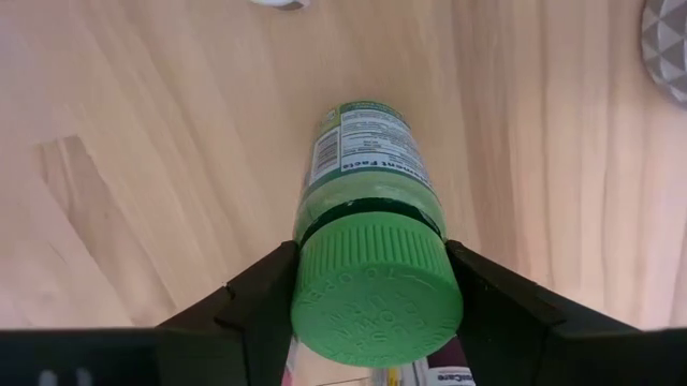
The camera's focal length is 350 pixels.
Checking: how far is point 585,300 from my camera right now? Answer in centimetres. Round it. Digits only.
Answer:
28
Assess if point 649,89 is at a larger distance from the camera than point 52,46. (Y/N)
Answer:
Y
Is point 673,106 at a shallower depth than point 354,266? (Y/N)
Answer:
N
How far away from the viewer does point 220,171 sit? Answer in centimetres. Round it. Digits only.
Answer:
20
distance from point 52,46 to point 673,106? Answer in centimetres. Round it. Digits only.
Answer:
36
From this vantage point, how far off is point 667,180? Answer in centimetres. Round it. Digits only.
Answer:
24
